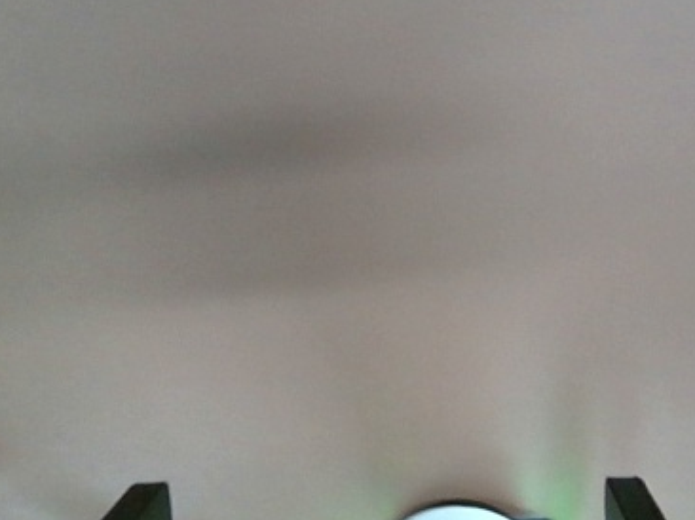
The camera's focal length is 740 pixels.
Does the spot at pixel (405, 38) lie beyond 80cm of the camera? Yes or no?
no

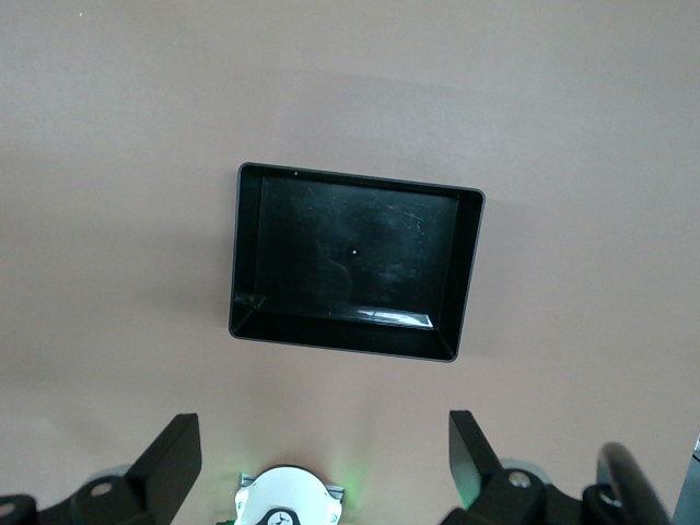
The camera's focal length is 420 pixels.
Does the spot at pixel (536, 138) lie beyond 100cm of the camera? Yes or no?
no

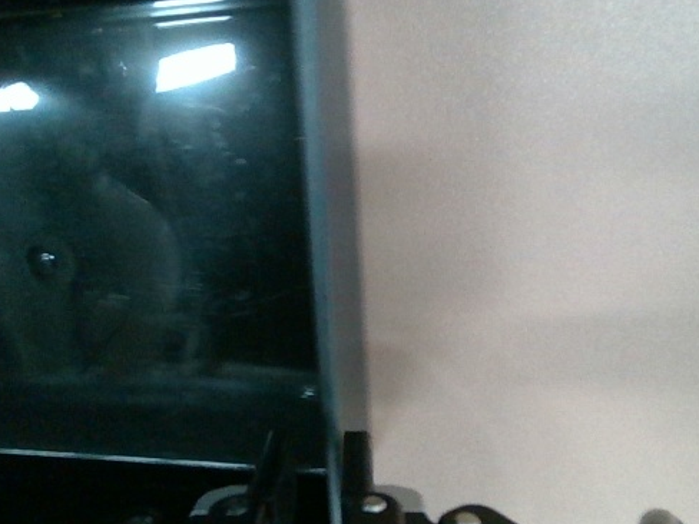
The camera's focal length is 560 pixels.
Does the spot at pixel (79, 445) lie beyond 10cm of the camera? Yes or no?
yes

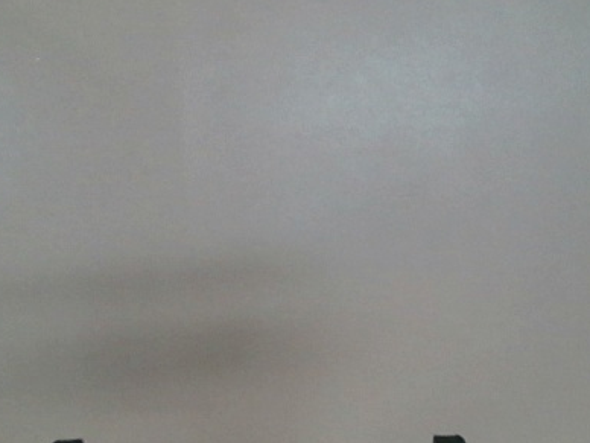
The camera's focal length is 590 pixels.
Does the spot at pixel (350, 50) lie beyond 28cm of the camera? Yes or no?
yes

